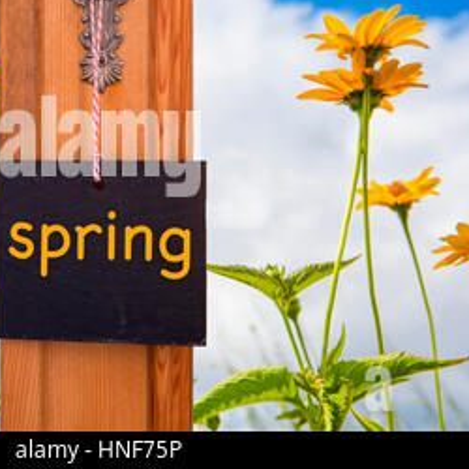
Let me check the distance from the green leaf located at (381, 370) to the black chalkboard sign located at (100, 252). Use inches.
approx 5.7 in
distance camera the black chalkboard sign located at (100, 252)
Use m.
Maybe 0.447 m.
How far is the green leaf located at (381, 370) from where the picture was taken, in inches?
The depth is 17.7 in.
